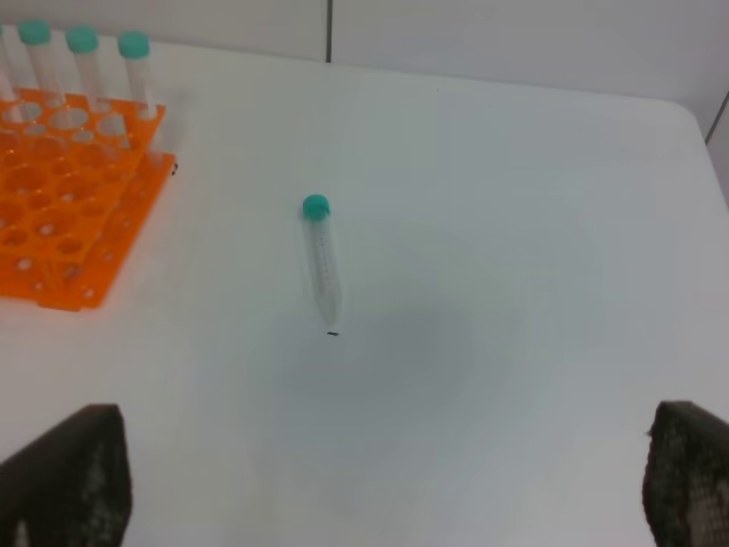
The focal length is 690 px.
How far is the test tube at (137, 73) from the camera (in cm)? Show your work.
Actual size ≈ 6.4 cm
Edges: (131, 31), (144, 119)
Size in pixels = √((144 - 131)² + (119 - 31)²) = 89 px
Depth = focal length × actual size / size in pixels = 690 × 6.4 / 89 = 49.6 cm
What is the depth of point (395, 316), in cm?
49.7
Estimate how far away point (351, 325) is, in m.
0.49
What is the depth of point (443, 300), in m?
0.51
